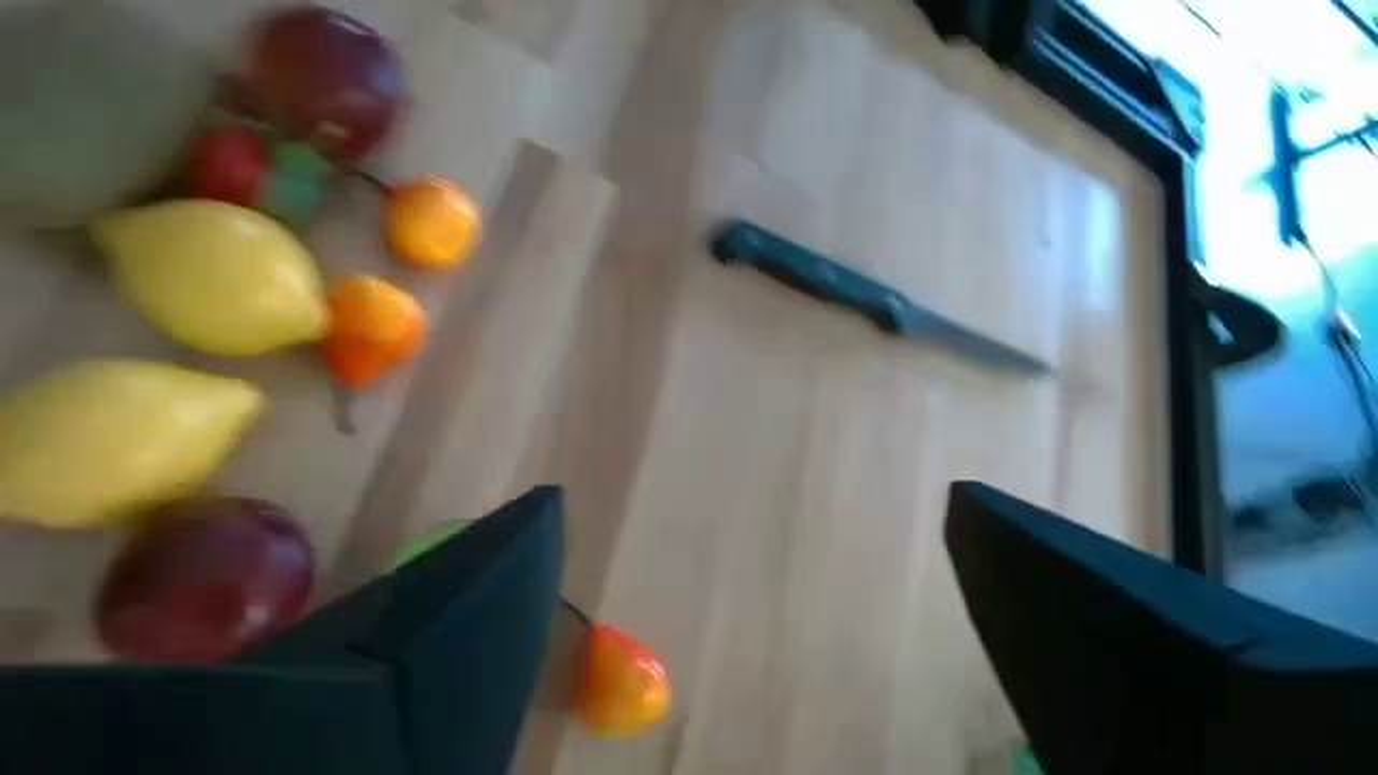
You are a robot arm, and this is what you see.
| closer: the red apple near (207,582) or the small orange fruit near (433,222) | red apple |
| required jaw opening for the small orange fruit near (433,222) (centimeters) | 3.1 |
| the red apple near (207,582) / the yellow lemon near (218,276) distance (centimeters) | 8.1 |
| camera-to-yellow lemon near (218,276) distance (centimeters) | 18.8 |
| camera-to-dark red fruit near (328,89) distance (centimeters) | 21.2 |
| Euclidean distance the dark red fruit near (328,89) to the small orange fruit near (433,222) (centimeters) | 4.9 |
